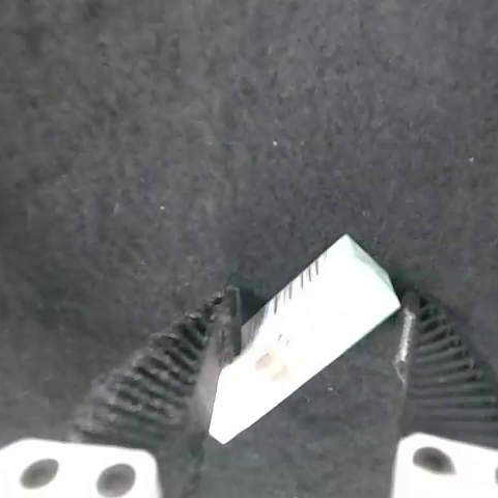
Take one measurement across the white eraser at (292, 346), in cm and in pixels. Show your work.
True size ≈ 2.2 cm
Endpoints: (260, 310), (316, 374)
Size in pixels = √((316 - 260)² + (374 - 310)²) = 85 px
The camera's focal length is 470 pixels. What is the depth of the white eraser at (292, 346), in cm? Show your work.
Distance from the camera = focal length · true size / size in pixels = 470 · 2.2 / 85 = 12.2 cm
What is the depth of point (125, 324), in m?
0.133
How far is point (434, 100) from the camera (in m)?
0.104
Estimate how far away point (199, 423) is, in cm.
9.9
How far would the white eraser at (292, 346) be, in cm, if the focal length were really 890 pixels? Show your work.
Distance from the camera = focal length · true size / size in pixels = 890 · 2.2 / 85 = 23.0 cm
